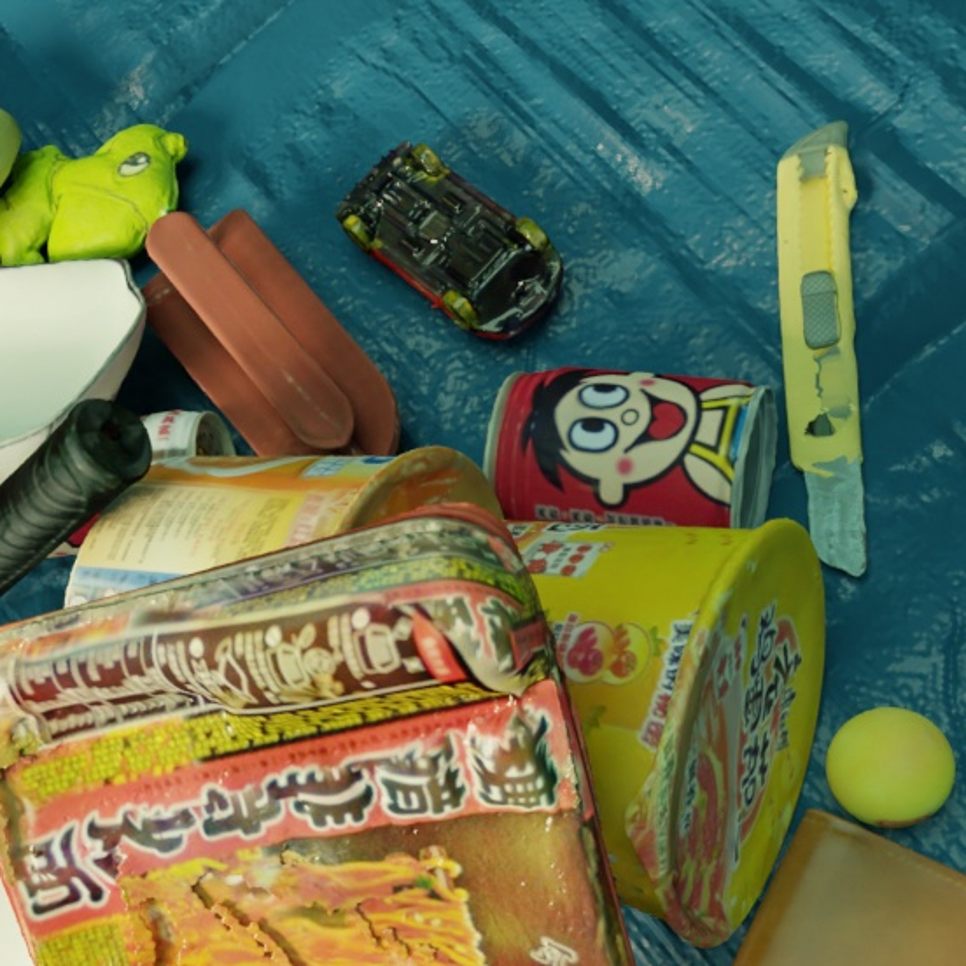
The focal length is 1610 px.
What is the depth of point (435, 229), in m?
0.65
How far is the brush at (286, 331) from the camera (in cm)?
65.3
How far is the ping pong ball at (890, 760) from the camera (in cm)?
53.4
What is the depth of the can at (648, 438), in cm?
58.6
